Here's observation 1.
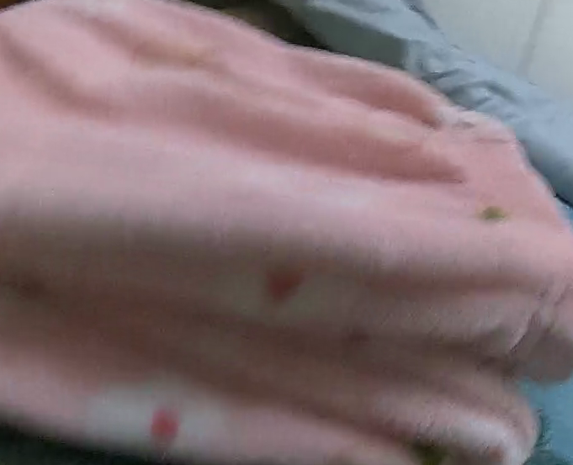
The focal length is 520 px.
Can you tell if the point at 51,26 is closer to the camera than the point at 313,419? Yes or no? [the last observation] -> no
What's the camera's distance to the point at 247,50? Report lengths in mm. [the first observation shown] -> 265 mm
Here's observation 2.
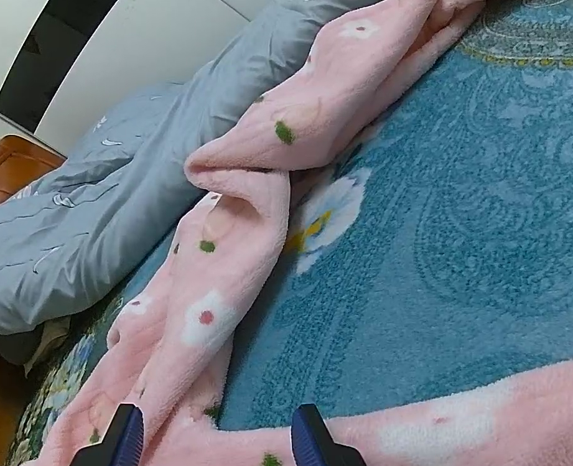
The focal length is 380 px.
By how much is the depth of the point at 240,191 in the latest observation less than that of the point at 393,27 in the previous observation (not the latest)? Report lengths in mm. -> 293 mm
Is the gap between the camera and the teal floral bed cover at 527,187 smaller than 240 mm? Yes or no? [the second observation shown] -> yes
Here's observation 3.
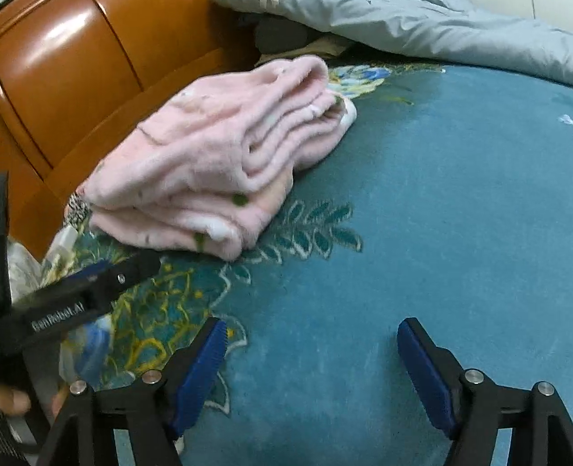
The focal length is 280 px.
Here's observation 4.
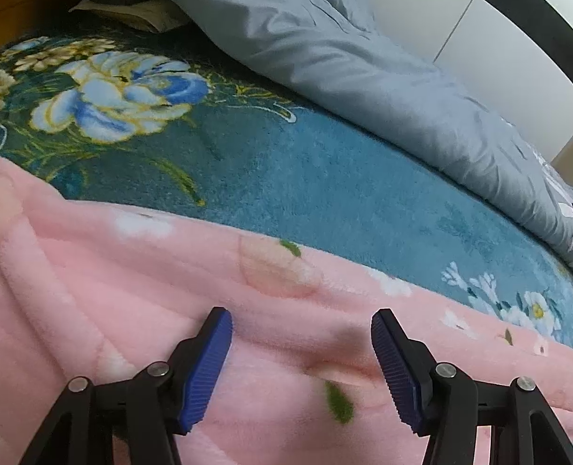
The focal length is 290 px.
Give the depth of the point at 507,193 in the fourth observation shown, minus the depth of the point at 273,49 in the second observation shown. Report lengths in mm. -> -98 mm
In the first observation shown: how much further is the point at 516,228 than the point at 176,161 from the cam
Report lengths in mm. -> 21 mm
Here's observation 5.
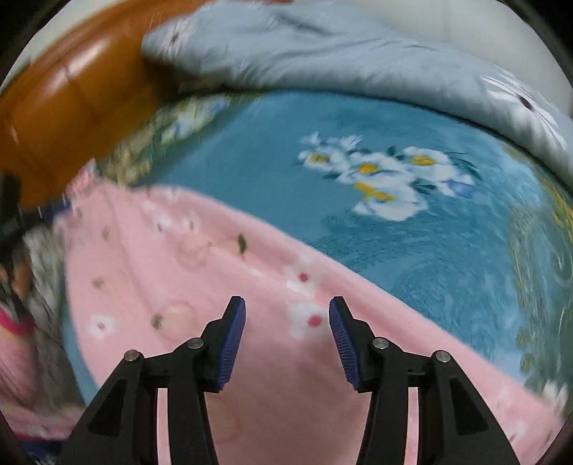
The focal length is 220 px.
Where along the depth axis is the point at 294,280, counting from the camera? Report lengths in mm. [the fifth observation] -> 167 mm
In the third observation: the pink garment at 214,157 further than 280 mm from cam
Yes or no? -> no
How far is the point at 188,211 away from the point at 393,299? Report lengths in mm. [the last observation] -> 222 mm
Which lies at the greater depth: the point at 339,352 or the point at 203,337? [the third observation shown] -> the point at 339,352
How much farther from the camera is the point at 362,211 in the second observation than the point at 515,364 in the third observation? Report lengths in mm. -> 132 mm
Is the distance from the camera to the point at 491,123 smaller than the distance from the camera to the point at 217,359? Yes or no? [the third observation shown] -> no
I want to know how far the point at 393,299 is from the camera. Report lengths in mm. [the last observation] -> 137 mm
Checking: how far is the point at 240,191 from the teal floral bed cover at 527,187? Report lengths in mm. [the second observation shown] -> 174 mm
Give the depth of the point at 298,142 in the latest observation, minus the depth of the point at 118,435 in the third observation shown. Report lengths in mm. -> 170 mm
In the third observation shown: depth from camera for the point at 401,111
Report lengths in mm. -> 278 mm
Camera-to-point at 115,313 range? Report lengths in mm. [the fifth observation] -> 172 mm
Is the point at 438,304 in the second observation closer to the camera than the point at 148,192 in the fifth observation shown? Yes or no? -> yes
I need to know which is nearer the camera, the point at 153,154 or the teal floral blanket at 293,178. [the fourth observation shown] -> the point at 153,154
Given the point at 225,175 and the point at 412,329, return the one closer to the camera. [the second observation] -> the point at 412,329
